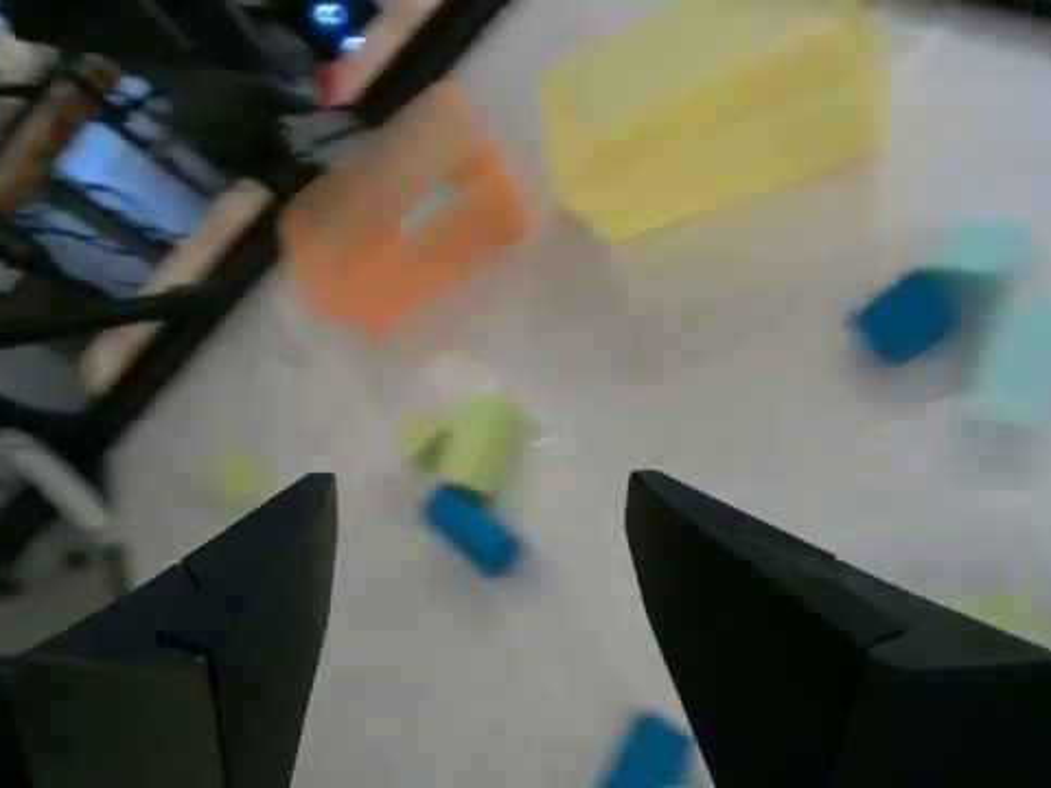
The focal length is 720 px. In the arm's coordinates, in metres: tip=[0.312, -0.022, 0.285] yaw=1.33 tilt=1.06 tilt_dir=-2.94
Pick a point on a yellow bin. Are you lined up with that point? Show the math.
Yellow bin: pixel (651, 154)
Where the gripper would land, going straight down: (864, 711)
Gap right in the image ≈ -0.016 m
Gap up in the image ≈ 0.293 m
Image right, in the arm's axes = (cos(yaw), sin(yaw)) = (cos(1.33), sin(1.33)) = (0.238, 0.971)
Image up, in the arm's axes = (-sin(yaw), cos(yaw)) = (-0.971, 0.238)
Move = gap right × image right + gap up × image up = -0.016 × (0.238, 0.971) + 0.293 × (-0.971, 0.238) = (-0.288, 0.054) m
New position = tip + move = (0.312, -0.022) + (-0.288, 0.054) = (0.024, 0.032) m
Length of the move = √((-0.288)² + 0.054²) = 0.293 m
Lined up (within 0.02 m)? 0.293 ≥ 0.02, so no
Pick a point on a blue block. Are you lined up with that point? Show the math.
Blue block: pixel (905, 320)
Where the gripper would land, going straight down: (864, 711)
Gap right in the image ≈ 0.069 m
Gap up in the image ≈ 0.164 m
Image right, in the arm's axes = (cos(yaw), sin(yaw)) = (cos(1.33), sin(1.33)) = (0.238, 0.971)
Image up, in the arm's axes = (-sin(yaw), cos(yaw)) = (-0.971, 0.238)
Move = gap right × image right + gap up × image up = 0.069 × (0.238, 0.971) + 0.164 × (-0.971, 0.238) = (-0.143, 0.106) m
New position = tip + move = (0.312, -0.022) + (-0.143, 0.106) = (0.169, 0.084) m
Length of the move = √((-0.143)² + 0.106²) = 0.178 m
Lined up (within 0.02 m)? 0.178 ≥ 0.02, so no
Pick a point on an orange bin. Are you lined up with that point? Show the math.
Orange bin: pixel (439, 211)
Where the gripper would land, going straight down: (864, 711)
Gap right in the image ≈ -0.163 m
Gap up in the image ≈ 0.327 m
Image right, in the arm's axes = (cos(yaw), sin(yaw)) = (cos(1.33), sin(1.33)) = (0.238, 0.971)
Image up, in the arm's axes = (-sin(yaw), cos(yaw)) = (-0.971, 0.238)
Move = gap right × image right + gap up × image up = -0.163 × (0.238, 0.971) + 0.327 × (-0.971, 0.238) = (-0.356, -0.080) m
New position = tip + move = (0.312, -0.022) + (-0.356, -0.080) = (-0.044, -0.102) m
Length of the move = √((-0.356)² + (-0.080)²) = 0.365 m
Lined up (within 0.02 m)? 0.365 ≥ 0.02, so no
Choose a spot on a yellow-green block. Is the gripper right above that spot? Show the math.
Yellow-green block: pixel (476, 462)
Where the gripper would land, going straight down: (864, 711)
Gap right in the image ≈ -0.168 m
Gap up in the image ≈ 0.151 m
Image right, in the arm's axes = (cos(yaw), sin(yaw)) = (cos(1.33), sin(1.33)) = (0.238, 0.971)
Image up, in the arm's axes = (-sin(yaw), cos(yaw)) = (-0.971, 0.238)
Move = gap right × image right + gap up × image up = -0.168 × (0.238, 0.971) + 0.151 × (-0.971, 0.238) = (-0.187, -0.127) m
New position = tip + move = (0.312, -0.022) + (-0.187, -0.127) = (0.125, -0.149) m
Length of the move = √((-0.187)² + (-0.127)²) = 0.226 m
Lined up (within 0.02 m)? 0.226 ≥ 0.02, so no
